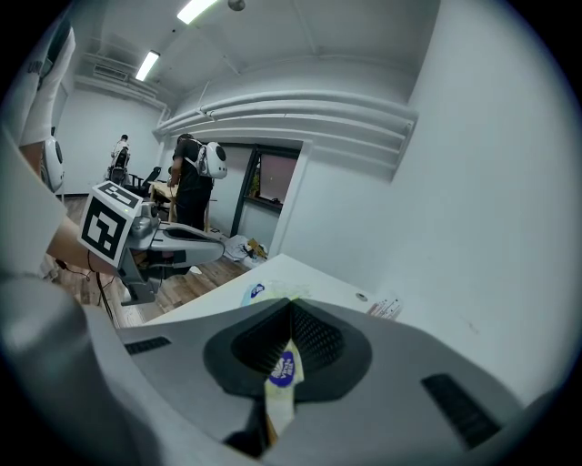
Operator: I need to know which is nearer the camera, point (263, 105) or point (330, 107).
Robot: Point (330, 107).
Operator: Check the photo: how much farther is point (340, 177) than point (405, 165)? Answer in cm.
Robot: 47 cm.
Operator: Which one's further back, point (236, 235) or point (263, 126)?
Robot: Point (236, 235).
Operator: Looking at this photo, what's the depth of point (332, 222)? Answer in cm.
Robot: 135 cm.
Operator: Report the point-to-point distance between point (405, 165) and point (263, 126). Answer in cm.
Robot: 162 cm.
